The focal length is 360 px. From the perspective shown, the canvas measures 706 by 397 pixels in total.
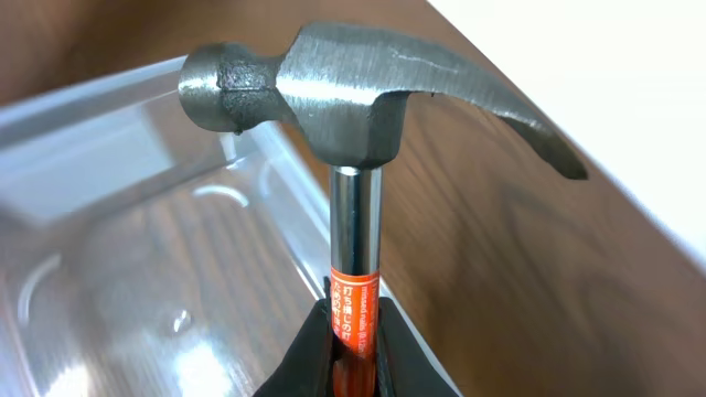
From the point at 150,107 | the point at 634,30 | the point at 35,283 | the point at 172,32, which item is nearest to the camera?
the point at 150,107

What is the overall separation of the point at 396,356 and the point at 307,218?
8.08 inches

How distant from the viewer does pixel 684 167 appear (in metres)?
0.267

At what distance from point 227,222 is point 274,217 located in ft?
0.106

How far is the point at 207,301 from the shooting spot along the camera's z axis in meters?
0.230

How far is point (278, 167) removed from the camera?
0.278m

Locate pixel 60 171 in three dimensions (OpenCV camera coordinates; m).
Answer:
(-0.164, -0.014, 0.201)

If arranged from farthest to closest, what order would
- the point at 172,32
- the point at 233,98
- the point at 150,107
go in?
the point at 172,32 → the point at 150,107 → the point at 233,98

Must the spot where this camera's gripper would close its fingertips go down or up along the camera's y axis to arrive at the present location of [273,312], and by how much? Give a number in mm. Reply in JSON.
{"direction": "down", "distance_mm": 41}

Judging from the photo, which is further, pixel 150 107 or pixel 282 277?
pixel 282 277

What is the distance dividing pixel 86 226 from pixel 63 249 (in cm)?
1.9

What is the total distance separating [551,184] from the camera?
1.027 feet

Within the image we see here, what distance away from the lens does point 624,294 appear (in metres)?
0.279

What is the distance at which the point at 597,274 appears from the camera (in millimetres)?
283

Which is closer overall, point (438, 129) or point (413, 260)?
point (413, 260)

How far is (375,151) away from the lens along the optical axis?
66 millimetres

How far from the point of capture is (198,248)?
0.243 meters

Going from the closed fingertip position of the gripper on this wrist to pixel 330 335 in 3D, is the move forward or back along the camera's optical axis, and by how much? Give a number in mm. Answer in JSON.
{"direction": "back", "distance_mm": 20}

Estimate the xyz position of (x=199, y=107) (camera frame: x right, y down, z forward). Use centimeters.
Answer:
(-3.0, -1.8, 7.1)

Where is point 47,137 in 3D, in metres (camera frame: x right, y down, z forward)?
(-0.148, -0.029, 0.174)

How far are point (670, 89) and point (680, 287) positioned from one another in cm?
16.0

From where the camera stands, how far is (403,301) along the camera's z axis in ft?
0.823

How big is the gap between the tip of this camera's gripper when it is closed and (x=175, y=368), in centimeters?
17.0

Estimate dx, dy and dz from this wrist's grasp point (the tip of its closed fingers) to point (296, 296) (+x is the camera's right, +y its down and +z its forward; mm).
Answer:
(-36, 32, 146)

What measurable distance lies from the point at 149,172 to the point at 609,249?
363 millimetres

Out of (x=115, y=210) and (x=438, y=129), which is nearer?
(x=115, y=210)

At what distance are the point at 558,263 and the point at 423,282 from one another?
0.116 metres
